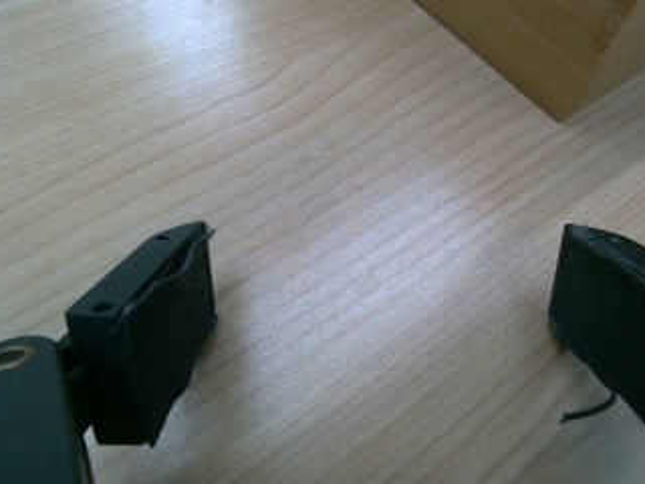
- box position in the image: column 557, row 47
